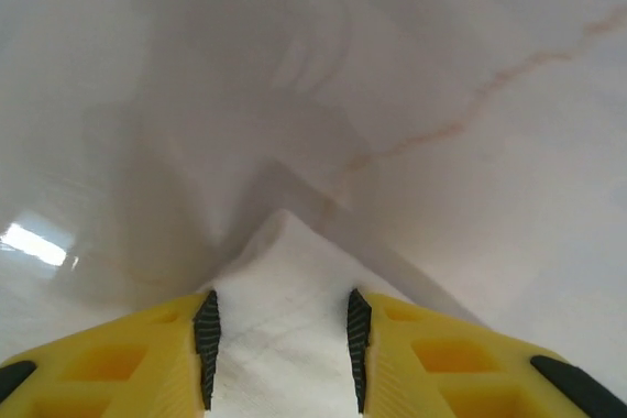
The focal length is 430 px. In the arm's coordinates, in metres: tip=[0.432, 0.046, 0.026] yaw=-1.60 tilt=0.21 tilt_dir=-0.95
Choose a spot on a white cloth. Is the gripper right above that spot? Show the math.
White cloth: pixel (283, 362)
Going straight down, the gripper lands at: (279, 301)
Offset right in the image ≈ 0.002 m
Offset up in the image ≈ -0.018 m
Image right, in the arm's axes = (cos(yaw), sin(yaw)) = (cos(-1.60), sin(-1.60)) = (-0.029, -1.000)
Image up, in the arm's axes = (-sin(yaw), cos(yaw)) = (1.000, -0.029)
Move = offset right · image right + offset up · image up = 0.002 · (-0.029, -1.000) + (-0.018) · (1.000, -0.029) = (-0.018, -0.001) m
Target = tip + move = (0.432, 0.046) + (-0.018, -0.001) = (0.414, 0.045) m
Distance to move = √((-0.018)² + (-0.001)²) = 0.018 m
Lined up (within 0.02 m)? 0.018 < 0.02, so yes
